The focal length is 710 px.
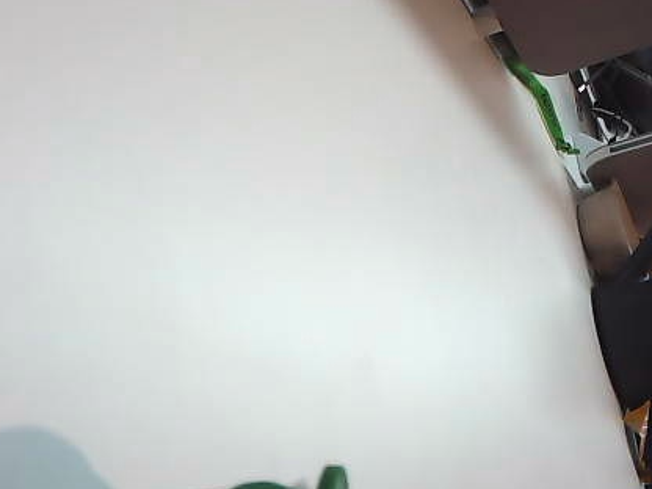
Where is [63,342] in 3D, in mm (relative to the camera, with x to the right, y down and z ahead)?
(-55, 21, 155)

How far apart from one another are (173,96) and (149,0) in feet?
0.093

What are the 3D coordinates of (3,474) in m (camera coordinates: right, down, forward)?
(-0.059, 0.042, 0.137)

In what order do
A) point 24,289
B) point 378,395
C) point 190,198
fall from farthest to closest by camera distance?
point 378,395, point 190,198, point 24,289

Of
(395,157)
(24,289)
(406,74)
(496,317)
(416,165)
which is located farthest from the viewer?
(496,317)

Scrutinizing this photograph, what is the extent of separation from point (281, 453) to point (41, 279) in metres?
0.090

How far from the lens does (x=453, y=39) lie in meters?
0.514

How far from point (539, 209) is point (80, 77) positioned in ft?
1.737

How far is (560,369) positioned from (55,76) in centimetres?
47.3

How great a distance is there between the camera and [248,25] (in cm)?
25.7

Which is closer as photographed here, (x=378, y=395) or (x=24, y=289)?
(x=24, y=289)

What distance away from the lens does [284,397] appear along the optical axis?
0.218m

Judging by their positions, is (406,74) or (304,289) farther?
(406,74)

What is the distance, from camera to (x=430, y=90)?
0.431 metres

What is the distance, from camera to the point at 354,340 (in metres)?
0.267

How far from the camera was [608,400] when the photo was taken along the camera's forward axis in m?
0.708

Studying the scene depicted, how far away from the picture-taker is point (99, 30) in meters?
0.190

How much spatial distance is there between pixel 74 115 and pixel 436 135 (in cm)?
27.5

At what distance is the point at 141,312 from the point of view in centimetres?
17.6

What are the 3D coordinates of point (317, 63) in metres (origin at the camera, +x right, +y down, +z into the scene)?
(-0.003, -0.076, 0.299)

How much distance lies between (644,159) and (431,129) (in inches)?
19.95

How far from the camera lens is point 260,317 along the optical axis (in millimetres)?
218

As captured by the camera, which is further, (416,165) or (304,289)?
(416,165)
